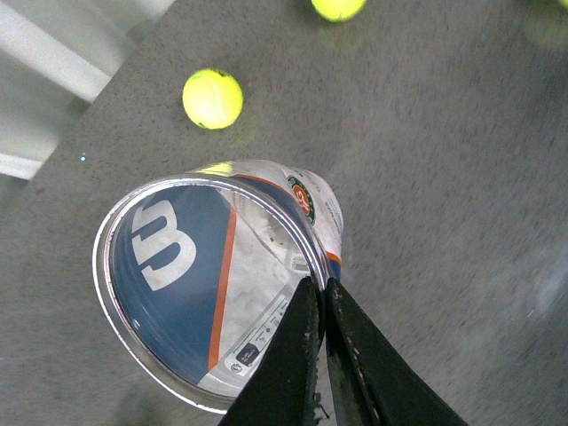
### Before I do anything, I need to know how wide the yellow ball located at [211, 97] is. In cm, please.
6.6 cm.

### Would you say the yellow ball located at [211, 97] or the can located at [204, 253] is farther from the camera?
The yellow ball.

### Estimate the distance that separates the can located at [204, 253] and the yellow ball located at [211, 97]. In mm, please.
284 mm.

